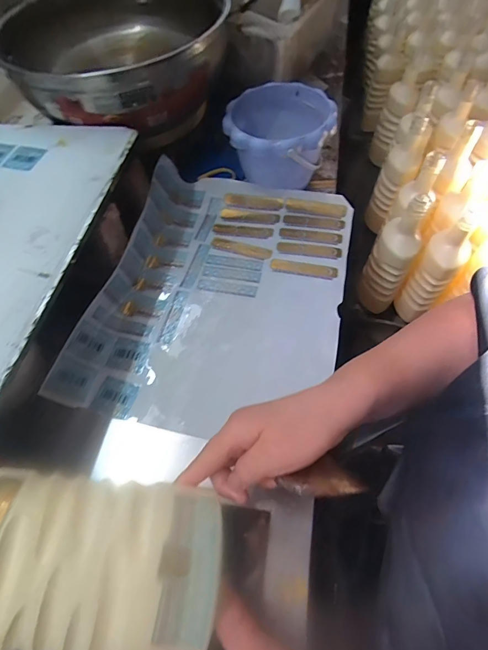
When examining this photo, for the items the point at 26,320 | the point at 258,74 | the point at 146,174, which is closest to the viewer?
the point at 26,320

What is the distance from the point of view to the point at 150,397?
1.398ft

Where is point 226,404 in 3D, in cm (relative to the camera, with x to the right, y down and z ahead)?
(-2.1, 9.2, 41.9)

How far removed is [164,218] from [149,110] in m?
0.140

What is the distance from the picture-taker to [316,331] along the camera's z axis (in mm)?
456

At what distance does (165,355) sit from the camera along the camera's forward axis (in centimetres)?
44.8

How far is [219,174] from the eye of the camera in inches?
23.11

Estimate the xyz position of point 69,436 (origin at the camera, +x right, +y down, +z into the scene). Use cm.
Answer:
(-19.4, 12.4, 40.2)

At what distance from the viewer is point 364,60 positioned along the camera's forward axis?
1040mm

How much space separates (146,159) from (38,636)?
512mm

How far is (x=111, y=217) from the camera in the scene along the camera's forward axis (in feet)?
1.409

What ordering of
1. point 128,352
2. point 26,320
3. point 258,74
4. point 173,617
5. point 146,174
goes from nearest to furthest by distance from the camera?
1. point 173,617
2. point 26,320
3. point 128,352
4. point 146,174
5. point 258,74

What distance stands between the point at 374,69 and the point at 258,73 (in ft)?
2.061

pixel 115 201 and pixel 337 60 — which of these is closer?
pixel 115 201

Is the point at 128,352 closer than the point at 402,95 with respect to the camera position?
Yes

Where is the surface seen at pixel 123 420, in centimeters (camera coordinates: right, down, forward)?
(-13.9, 10.9, 41.5)

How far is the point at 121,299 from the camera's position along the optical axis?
1.579 feet

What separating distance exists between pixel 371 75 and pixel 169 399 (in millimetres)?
1154

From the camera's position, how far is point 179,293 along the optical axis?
497 millimetres

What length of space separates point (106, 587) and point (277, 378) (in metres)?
0.257

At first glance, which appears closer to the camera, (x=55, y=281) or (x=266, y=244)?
(x=55, y=281)

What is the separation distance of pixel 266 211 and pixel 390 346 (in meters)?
0.316

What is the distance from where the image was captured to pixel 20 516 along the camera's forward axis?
233 mm
